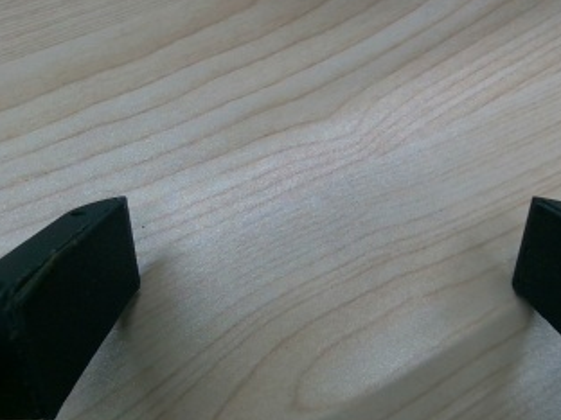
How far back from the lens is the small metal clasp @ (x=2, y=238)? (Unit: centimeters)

This photo doesn't show any small metal clasp.

What distance separates the spot at pixel (x=141, y=253) from the camera? (Unit: centimeters)

13.5 cm

How far does the spot at pixel (x=301, y=350) lie from the point of view of this shot? (Unit: centimeters)

12.4 cm

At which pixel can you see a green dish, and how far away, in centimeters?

I don't see any green dish in this image.

Give the pixel coordinates of the bare light wooden table.

(x=290, y=130)

